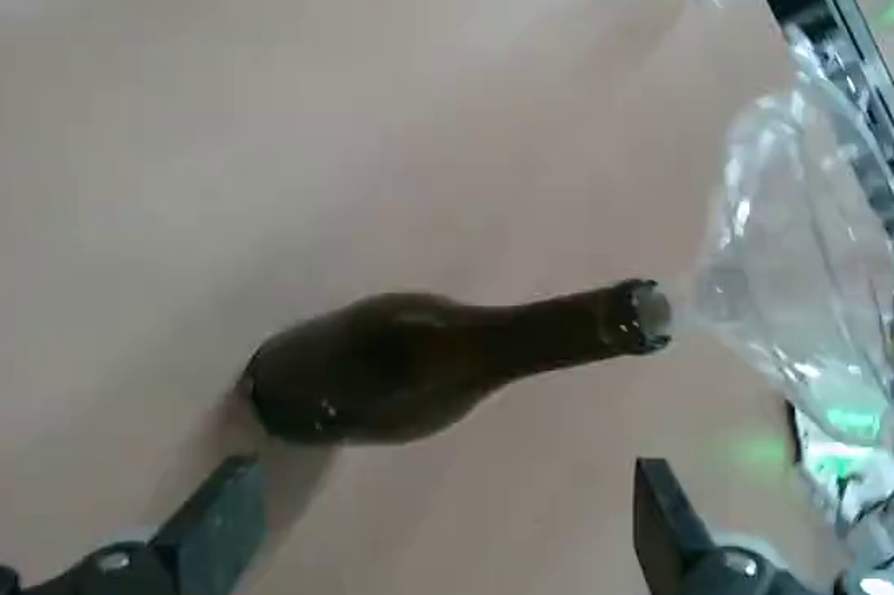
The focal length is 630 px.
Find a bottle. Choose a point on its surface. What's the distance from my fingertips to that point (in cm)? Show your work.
Where the fingertips would meet: at (452, 467), depth ≈ 15.6 cm
Bottle: at (403, 364), depth ≈ 31.9 cm
Forward = object depth − fingertip depth = 31.9 − 15.6 = 16.3 cm
Right of the fingertips ≈ -3.3 cm
Down from the fingertips ≈ 0.1 cm
Total distance = √(forward² + right² + down²) = √(16.3² + (-3.3)² + 0.1²) = 16.6 cm
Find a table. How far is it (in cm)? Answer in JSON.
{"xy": [368, 75], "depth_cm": 54.9}
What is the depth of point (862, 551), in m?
0.938
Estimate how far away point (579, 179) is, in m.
0.707
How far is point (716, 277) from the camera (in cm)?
22.3
